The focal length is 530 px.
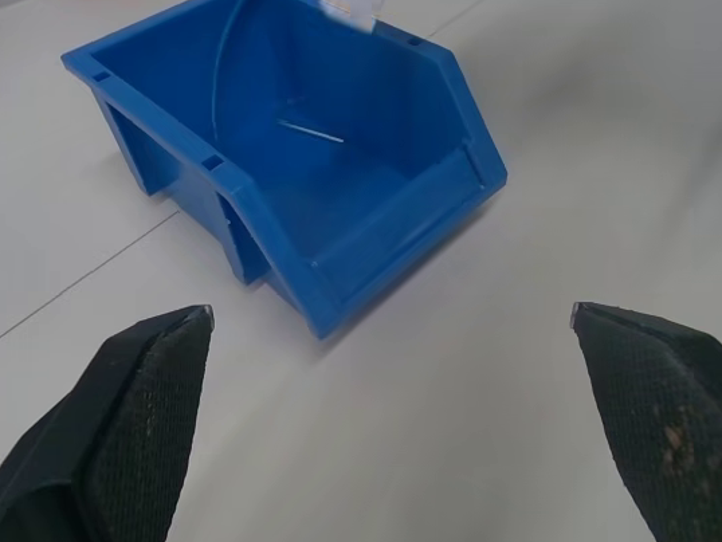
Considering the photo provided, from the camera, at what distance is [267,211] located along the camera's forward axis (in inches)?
7.82

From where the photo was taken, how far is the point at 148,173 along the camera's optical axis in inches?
11.49

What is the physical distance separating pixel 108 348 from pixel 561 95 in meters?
0.334

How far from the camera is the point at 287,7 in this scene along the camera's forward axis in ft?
0.945

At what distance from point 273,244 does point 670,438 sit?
0.151m

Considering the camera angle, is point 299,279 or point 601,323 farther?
point 299,279

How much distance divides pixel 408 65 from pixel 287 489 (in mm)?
199

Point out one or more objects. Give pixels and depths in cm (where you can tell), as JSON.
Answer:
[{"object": "thin dark blue wire", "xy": [224, 36]}, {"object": "bin", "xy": [325, 266], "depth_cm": 21.2}]

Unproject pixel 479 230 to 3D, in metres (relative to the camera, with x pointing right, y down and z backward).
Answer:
(0.061, -0.021, -0.273)

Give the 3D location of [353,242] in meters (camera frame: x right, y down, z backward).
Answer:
(-0.003, -0.012, -0.218)

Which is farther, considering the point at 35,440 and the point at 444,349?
the point at 444,349

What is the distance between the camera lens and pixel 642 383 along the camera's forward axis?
80 mm

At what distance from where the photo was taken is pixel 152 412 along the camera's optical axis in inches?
2.83

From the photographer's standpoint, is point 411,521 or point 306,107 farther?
point 306,107

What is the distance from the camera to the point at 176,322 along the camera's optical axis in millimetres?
87

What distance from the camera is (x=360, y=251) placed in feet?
0.722

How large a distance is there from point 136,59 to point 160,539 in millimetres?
260

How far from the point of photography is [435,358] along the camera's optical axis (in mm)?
229
